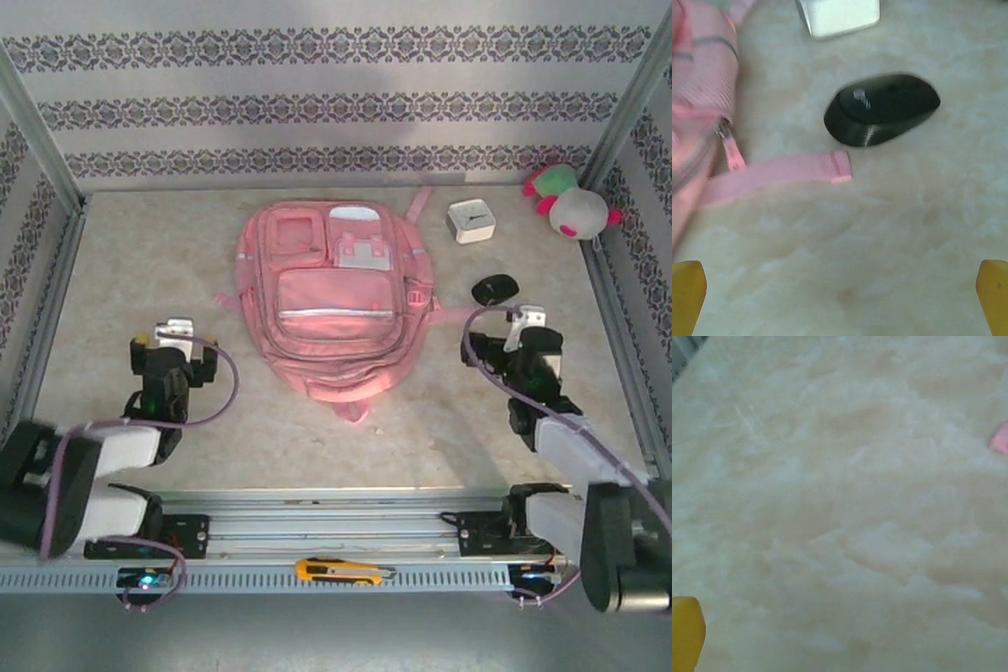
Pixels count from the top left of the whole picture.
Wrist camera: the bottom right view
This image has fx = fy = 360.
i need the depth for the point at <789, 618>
Roughly 18.0 cm from the viewpoint.

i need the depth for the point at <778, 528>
Roughly 22.0 cm from the viewpoint.

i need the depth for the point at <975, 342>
Roughly 28.0 cm from the viewpoint.

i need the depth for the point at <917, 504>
Roughly 19.8 cm from the viewpoint.

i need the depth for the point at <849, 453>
Roughly 24.2 cm from the viewpoint.

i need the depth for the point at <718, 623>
Roughly 19.2 cm from the viewpoint.

